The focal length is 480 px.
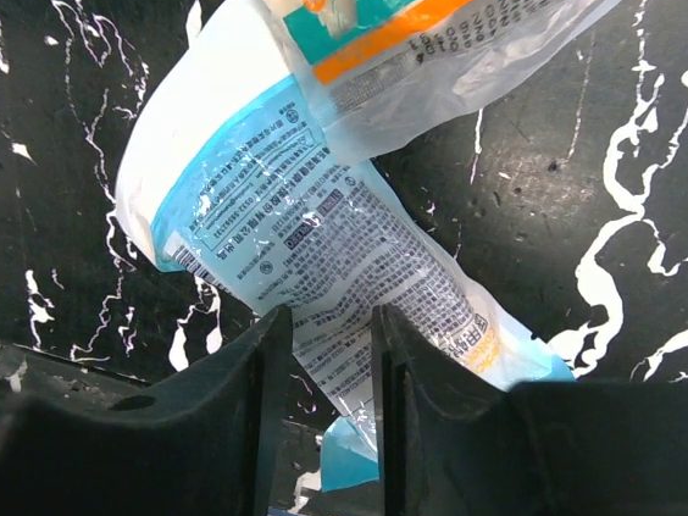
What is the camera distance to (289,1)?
11.7 centimetres

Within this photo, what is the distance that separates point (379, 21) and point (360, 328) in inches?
3.32

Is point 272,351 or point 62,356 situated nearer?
point 272,351

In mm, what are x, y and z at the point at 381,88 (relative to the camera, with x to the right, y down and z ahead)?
(10, -45, 128)

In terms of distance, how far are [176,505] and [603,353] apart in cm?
16.5

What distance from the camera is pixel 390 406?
0.345 ft

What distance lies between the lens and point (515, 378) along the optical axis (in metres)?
0.160

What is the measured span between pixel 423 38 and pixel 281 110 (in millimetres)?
42

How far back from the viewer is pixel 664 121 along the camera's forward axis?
13.7 cm

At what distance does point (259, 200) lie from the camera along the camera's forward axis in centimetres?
13.1

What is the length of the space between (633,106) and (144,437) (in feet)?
0.490

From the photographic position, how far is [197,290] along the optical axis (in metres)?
0.191

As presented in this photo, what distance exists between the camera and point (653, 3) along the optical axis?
0.406 ft

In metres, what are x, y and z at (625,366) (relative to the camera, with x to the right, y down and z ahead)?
(0.106, 0.041, 0.177)

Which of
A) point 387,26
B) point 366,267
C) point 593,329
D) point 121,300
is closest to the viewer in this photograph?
point 387,26

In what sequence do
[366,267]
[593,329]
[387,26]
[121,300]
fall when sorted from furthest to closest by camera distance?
1. [121,300]
2. [593,329]
3. [366,267]
4. [387,26]

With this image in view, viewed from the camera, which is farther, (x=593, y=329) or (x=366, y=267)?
(x=593, y=329)

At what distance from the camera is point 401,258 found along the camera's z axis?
0.144 m

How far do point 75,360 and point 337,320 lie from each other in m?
0.146

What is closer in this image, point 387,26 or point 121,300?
point 387,26

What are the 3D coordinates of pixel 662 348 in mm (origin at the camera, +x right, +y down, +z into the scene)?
(117, 33, 171)

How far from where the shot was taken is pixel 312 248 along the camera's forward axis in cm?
13.6

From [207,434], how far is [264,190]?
75mm
